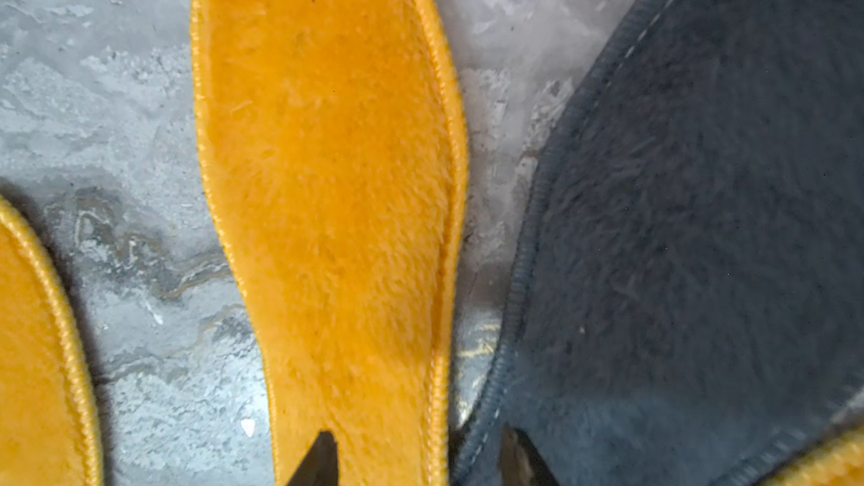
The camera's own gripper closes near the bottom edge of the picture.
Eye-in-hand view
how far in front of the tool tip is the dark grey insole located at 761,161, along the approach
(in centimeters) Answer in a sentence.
The fingertips would draw level with the dark grey insole located at 761,161 after a forward move of 2.7 centimeters.
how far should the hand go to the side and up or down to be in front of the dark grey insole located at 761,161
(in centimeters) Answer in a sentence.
The sideways and vertical offset from the gripper's axis to the dark grey insole located at 761,161 is 7.3 centimeters right and 5.4 centimeters up.
